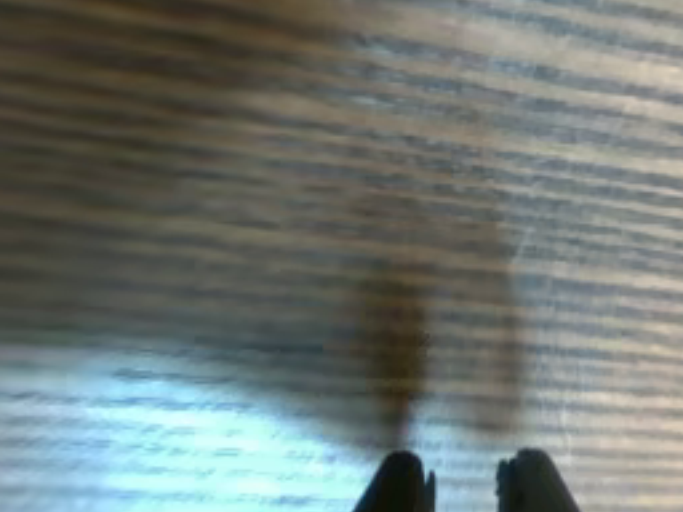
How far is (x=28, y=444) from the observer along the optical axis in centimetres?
9.7

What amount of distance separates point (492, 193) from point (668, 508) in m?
0.057

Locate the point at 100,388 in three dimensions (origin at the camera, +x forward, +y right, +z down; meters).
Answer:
(0.094, -0.024, 0.013)

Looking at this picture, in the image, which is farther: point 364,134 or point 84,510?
point 84,510

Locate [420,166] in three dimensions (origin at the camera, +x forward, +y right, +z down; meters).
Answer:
(0.083, 0.008, -0.009)

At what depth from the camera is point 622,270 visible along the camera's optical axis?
92 millimetres

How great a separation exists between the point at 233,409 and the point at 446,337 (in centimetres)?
2.4

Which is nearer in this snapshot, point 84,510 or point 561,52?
point 561,52

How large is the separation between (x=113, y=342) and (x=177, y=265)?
0.011m

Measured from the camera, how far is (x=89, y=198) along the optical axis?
82 millimetres

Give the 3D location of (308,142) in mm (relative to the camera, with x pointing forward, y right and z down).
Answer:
(81, -3, -11)

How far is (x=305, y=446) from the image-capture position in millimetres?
101

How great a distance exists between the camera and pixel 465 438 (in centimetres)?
10.3

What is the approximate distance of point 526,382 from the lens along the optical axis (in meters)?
0.099

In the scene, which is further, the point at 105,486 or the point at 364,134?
the point at 105,486

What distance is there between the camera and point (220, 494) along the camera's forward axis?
10.4cm

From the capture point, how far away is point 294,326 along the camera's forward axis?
9.2cm

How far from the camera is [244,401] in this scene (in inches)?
3.81

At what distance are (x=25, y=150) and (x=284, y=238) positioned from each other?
0.079 ft

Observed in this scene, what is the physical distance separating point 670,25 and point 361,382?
0.050 meters
